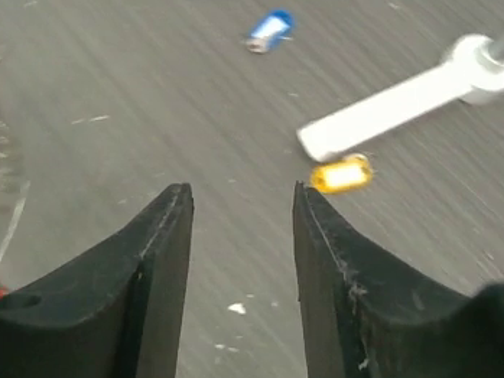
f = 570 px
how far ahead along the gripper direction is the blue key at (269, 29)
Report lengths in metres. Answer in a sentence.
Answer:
For the fingertips to be even with the blue key at (269, 29), the arm must advance 0.313 m.
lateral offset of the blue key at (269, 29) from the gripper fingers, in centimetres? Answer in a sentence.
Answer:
The TCP must translate sideways to align with the blue key at (269, 29), by 2.0 cm right.
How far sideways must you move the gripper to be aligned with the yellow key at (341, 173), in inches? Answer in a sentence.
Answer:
The side offset from the fingertips to the yellow key at (341, 173) works out to 3.0 in right.
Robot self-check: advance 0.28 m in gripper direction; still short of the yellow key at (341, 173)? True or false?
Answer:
false
